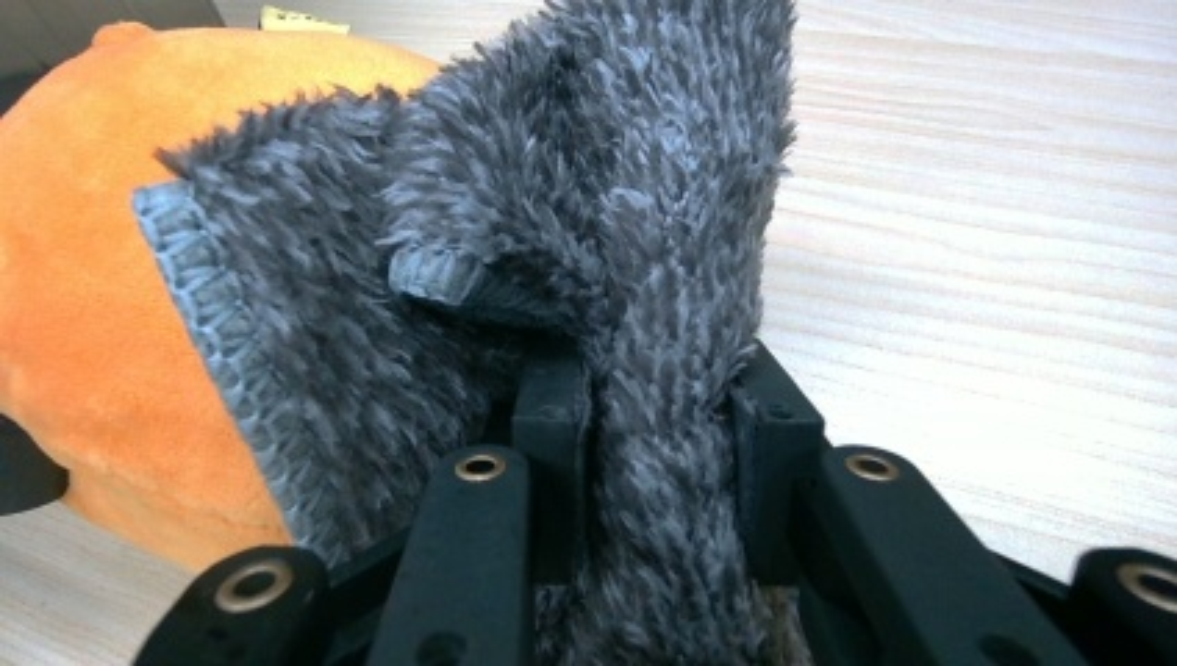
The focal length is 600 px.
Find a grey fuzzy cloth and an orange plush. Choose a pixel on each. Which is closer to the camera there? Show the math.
Grey fuzzy cloth: pixel (545, 195), depth ≈ 9.0 cm
Orange plush: pixel (109, 392), depth ≈ 11.3 cm
Compare the depths: 9.0 < 11.3
Closer: grey fuzzy cloth
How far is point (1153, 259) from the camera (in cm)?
19.3
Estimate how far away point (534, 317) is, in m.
0.09
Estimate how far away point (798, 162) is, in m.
0.23
